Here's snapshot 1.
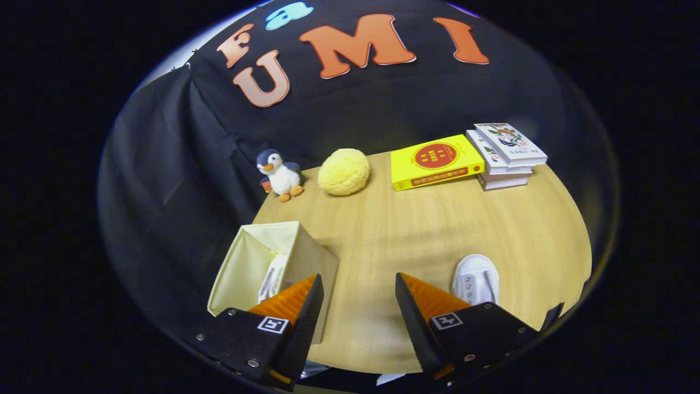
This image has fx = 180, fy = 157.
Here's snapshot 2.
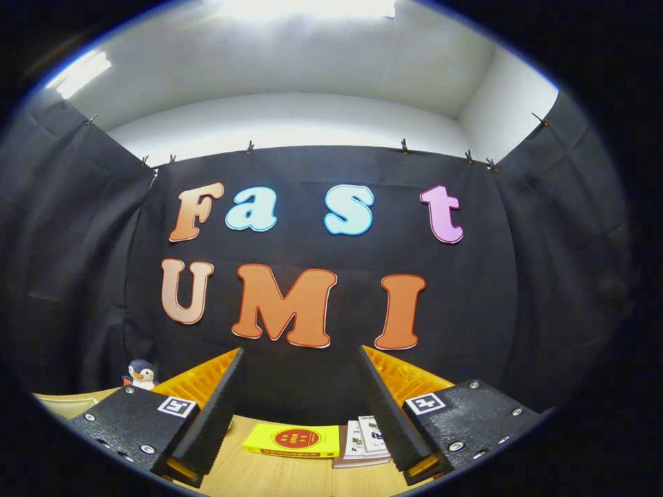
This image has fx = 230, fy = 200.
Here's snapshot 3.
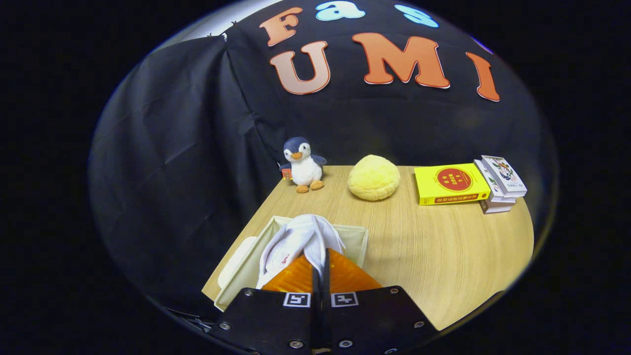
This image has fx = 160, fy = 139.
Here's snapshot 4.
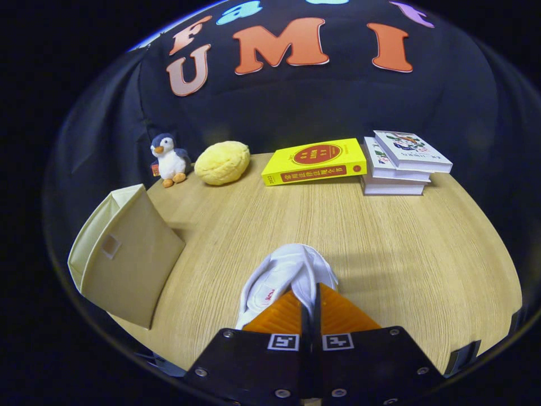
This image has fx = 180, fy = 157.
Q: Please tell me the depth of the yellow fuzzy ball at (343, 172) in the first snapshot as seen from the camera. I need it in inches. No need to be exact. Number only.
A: 19
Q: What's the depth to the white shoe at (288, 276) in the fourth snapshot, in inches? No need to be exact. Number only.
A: 5
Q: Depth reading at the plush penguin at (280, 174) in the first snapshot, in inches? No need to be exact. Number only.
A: 24
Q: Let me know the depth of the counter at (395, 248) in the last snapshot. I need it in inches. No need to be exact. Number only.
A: 10
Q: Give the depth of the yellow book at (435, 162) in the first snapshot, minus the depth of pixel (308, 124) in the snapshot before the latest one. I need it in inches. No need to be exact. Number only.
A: -13
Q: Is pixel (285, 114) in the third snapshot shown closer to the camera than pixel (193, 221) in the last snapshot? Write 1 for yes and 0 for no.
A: 0
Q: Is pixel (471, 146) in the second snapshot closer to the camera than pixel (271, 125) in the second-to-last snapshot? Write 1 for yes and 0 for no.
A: 0
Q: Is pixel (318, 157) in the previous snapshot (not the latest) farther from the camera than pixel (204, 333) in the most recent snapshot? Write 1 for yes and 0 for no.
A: 1
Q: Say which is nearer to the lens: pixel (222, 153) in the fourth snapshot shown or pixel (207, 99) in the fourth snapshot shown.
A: pixel (222, 153) in the fourth snapshot shown
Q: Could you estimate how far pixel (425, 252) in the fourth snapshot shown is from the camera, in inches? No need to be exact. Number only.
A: 9
